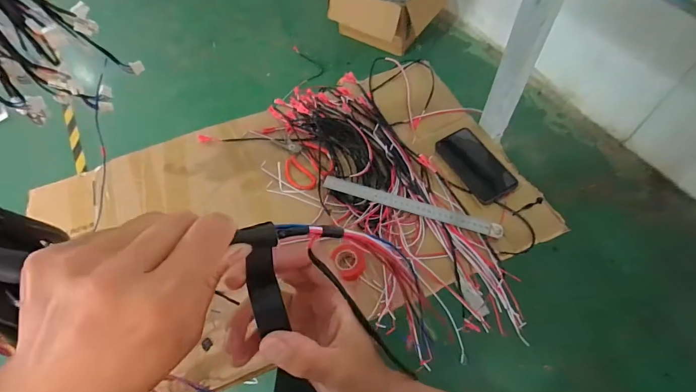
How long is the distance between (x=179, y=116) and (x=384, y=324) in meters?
1.82

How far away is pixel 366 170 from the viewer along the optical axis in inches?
27.67

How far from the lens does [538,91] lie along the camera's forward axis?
151.5 cm

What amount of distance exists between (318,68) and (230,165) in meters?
1.11

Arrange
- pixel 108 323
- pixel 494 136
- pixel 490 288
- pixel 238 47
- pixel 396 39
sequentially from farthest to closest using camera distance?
pixel 238 47 > pixel 396 39 > pixel 494 136 > pixel 490 288 > pixel 108 323

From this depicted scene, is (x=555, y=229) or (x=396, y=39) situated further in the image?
(x=396, y=39)

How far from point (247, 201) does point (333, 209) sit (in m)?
0.17

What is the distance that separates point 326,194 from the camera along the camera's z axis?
0.69m

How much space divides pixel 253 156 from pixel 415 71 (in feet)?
1.31

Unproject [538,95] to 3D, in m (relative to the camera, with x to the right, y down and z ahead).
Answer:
(0.794, -0.419, 1.523)

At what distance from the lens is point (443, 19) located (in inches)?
67.06

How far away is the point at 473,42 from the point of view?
166.3 cm

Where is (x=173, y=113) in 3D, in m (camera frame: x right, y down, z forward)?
(-0.942, -0.445, 1.970)

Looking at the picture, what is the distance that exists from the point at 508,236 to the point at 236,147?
53.8cm

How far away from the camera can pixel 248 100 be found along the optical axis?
1.85 meters

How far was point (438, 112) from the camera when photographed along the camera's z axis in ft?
2.46

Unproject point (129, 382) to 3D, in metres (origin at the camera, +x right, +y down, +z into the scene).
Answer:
(-0.100, 0.085, 0.167)

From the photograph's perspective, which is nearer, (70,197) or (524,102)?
(70,197)

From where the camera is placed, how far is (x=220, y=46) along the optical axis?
6.266 feet

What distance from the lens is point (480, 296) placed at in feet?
1.93

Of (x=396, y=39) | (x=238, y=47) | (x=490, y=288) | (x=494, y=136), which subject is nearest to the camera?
(x=490, y=288)

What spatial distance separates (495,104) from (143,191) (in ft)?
2.21

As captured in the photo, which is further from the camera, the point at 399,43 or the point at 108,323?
the point at 399,43
